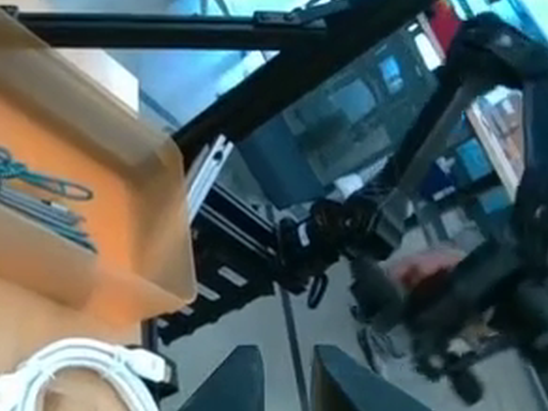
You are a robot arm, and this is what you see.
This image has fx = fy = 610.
In camera coordinates, the spot at pixel (107, 365) has a depth of 430 mm.
In this image, the depth of the spot at pixel (30, 145) is roughly 509 mm.
Measured from the camera, the spot at pixel (331, 336) sits behind the spot at pixel (197, 228) by 2302 mm.
For the spot at pixel (132, 25) versus the spot at pixel (327, 102), closer to the camera is the spot at pixel (132, 25).
Measured from the camera, the spot at pixel (132, 89) is 727 mm away.
